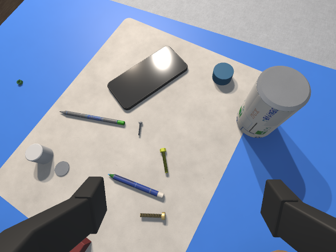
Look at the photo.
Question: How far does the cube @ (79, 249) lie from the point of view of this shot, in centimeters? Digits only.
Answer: 30.0

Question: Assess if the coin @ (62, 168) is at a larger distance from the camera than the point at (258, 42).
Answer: no

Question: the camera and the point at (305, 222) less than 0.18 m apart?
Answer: yes

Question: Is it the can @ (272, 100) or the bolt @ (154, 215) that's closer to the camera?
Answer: can

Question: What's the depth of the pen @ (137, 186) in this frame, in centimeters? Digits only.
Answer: 33.8

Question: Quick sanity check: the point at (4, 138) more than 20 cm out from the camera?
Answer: yes

